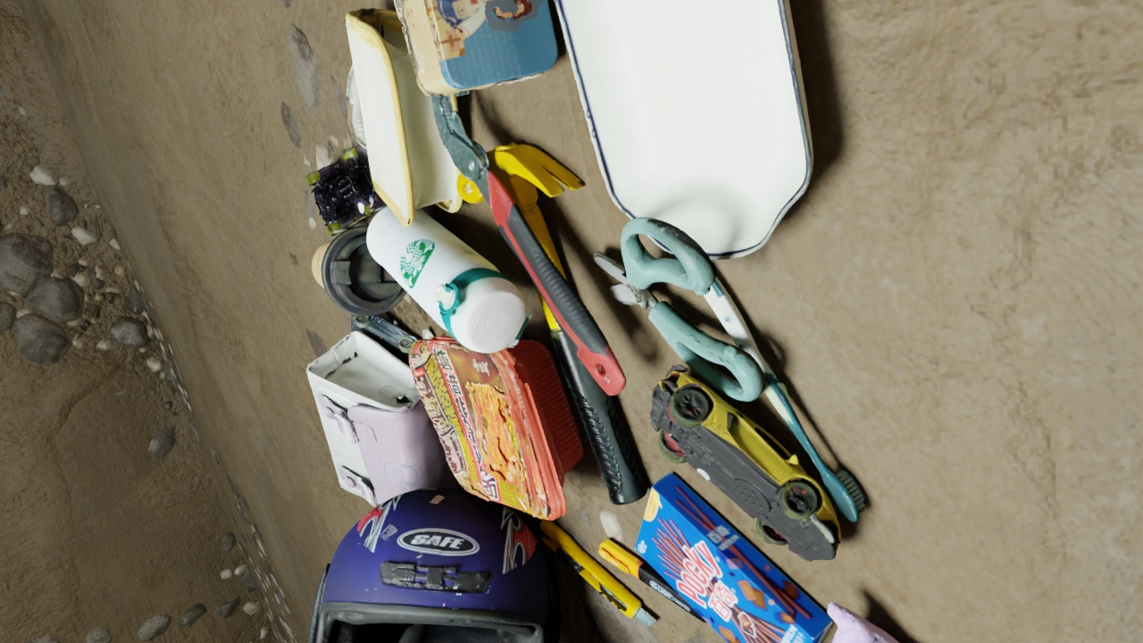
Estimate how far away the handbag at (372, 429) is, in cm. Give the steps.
Edge pixels: (341, 339), (403, 494)
Actual size across the view ≈ 19.1 cm
Apparent size = √((403 - 341)² + (494 - 339)²) = 167 px
Focal length ≈ 820 px
Distance = focal length · actual size / apparent size = 820 · 19.1 / 167 = 93.8 cm
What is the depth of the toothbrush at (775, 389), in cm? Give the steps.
Edge pixels: (710, 286), (860, 513)
Actual size across the view ≈ 16.9 cm
Apparent size = √((860 - 710)² + (513 - 286)²) = 272 px
Distance = focal length · actual size / apparent size = 820 · 16.9 / 272 = 50.9 cm
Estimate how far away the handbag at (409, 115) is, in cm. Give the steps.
Edge pixels: (358, 9), (410, 221)
Actual size across the view ≈ 19.0 cm
Apparent size = √((410 - 358)² + (221 - 9)²) = 218 px
Distance = focal length · actual size / apparent size = 820 · 19.0 / 218 = 71.5 cm
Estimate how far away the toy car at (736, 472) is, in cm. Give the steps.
Edge pixels: (654, 391), (837, 545)
Actual size across the view ≈ 15.6 cm
Apparent size = √((837 - 654)² + (545 - 391)²) = 239 px
Distance = focal length · actual size / apparent size = 820 · 15.6 / 239 = 53.5 cm
